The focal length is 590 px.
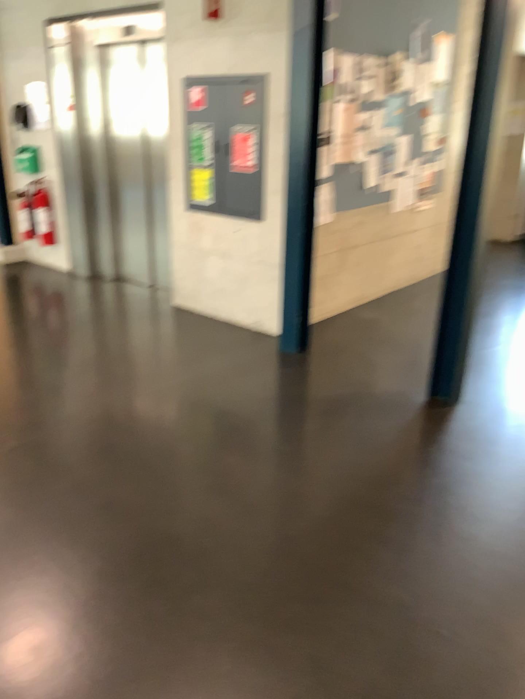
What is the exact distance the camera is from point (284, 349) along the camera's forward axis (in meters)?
4.02

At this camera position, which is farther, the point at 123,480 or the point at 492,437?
the point at 492,437

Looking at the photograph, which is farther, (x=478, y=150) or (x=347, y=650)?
(x=478, y=150)

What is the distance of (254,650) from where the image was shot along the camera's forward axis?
70.6 inches

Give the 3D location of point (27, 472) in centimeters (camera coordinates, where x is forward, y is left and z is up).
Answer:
(263, 105, -59)

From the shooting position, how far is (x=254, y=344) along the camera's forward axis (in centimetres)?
425

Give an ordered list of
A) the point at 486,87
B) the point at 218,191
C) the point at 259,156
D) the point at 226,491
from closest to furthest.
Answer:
the point at 226,491
the point at 486,87
the point at 259,156
the point at 218,191

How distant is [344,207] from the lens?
4.60m

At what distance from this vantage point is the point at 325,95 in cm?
406

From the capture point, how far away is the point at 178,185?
15.5 ft

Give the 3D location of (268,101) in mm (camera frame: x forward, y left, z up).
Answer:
(3930, -44, 1618)

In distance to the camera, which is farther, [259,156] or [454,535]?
[259,156]

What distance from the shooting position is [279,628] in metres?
1.87

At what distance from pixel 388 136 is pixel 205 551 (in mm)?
3950

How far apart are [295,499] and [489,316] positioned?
10.2 feet

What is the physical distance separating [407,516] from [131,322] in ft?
9.44

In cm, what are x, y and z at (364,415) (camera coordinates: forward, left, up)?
(322, -56, -40)

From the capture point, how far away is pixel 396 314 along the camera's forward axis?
16.1 feet

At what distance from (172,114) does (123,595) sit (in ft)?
12.2

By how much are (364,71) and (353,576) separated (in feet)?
12.0

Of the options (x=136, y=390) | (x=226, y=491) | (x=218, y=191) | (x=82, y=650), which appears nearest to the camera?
(x=82, y=650)

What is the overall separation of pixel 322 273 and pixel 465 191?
63.7 inches

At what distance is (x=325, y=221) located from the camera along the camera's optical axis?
4418mm
